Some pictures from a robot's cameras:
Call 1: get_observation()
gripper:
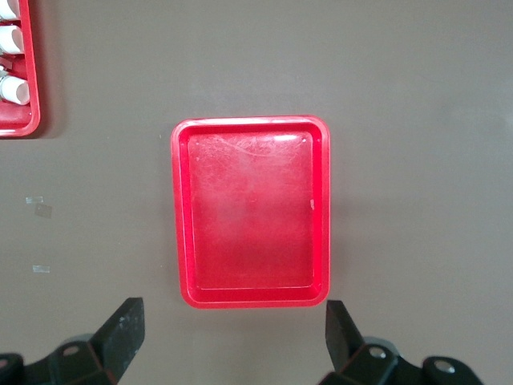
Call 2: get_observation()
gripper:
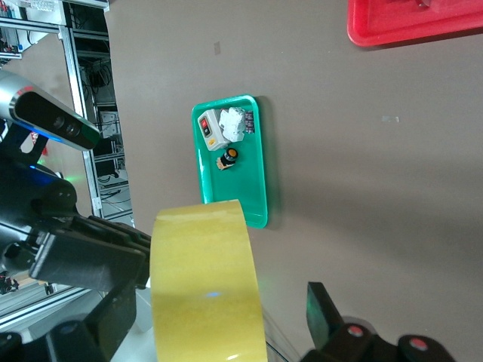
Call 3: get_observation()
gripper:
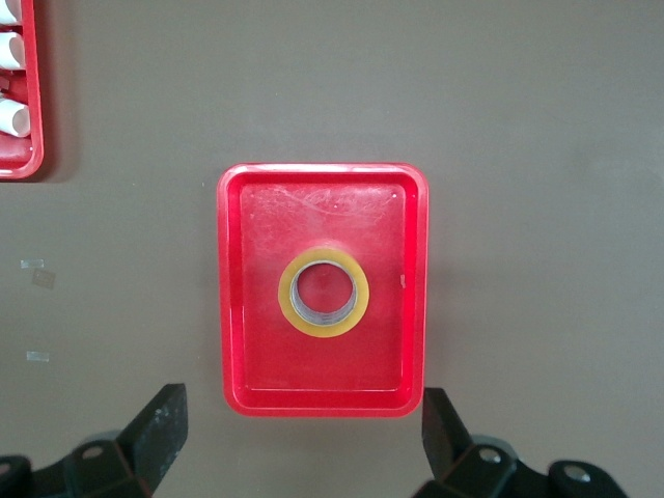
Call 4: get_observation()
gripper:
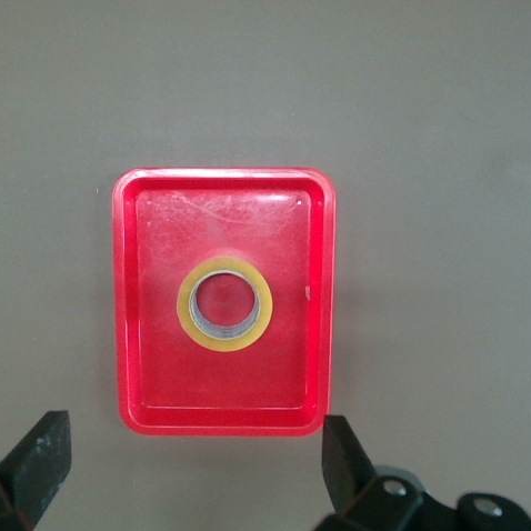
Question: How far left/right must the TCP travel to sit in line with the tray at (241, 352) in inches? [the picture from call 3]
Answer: Left 4.4 inches

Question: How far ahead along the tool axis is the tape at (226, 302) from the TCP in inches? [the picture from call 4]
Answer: Approximately 15.3 inches

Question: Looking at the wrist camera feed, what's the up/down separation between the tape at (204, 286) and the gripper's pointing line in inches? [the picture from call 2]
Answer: Up 0.2 inches

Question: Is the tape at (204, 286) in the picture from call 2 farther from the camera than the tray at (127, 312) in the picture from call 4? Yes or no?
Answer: No

